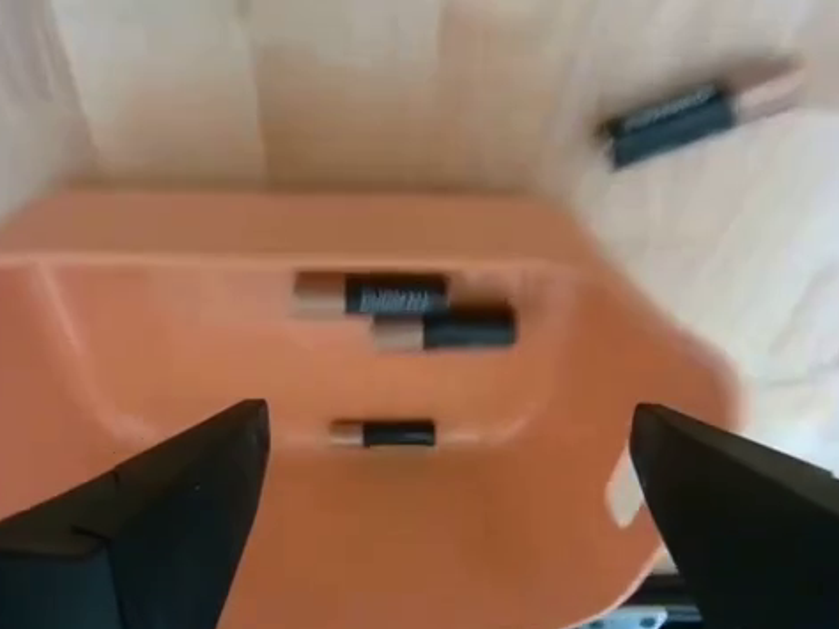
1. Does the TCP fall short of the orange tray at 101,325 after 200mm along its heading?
no
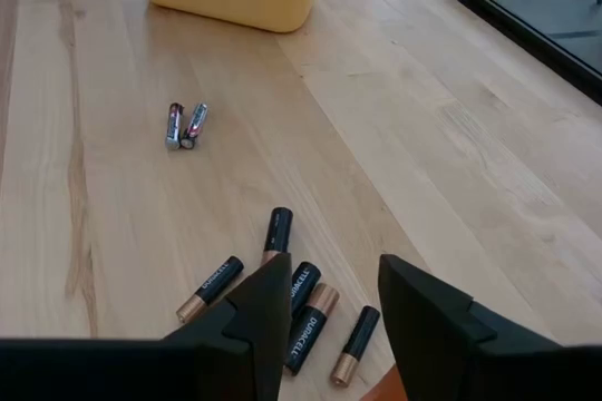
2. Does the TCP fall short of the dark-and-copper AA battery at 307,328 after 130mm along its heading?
no
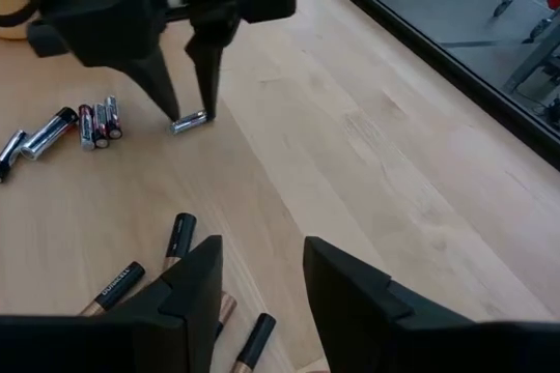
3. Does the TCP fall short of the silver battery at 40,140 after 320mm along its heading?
no
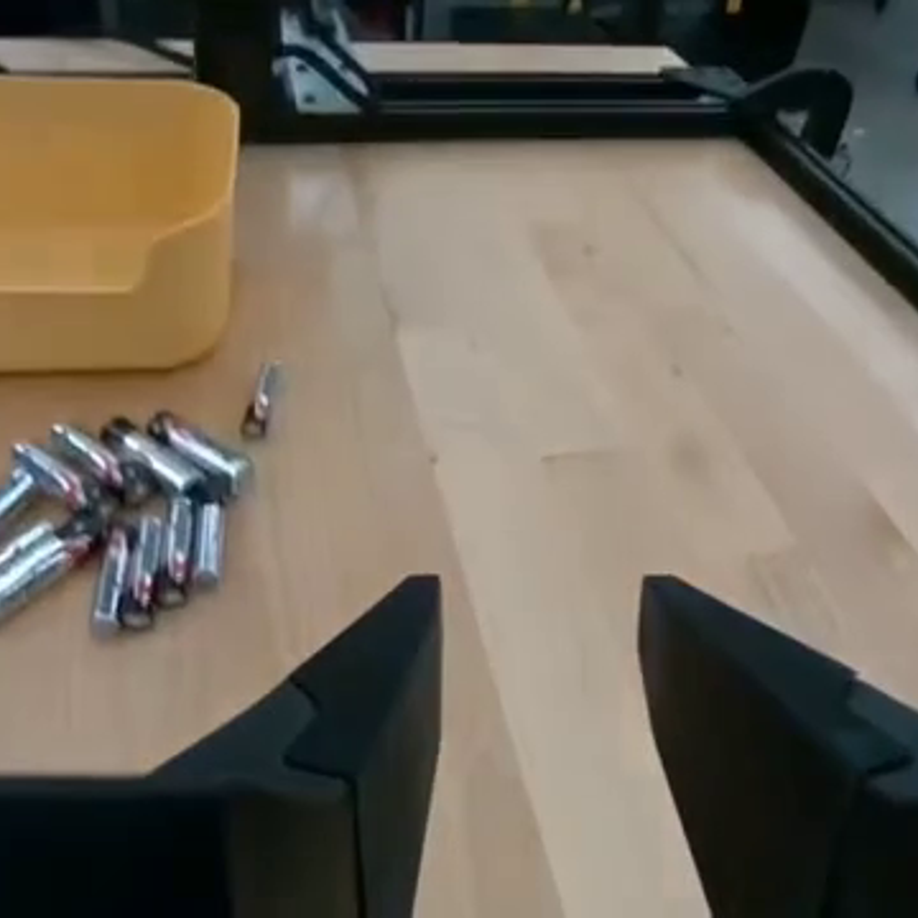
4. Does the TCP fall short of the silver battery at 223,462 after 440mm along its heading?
no
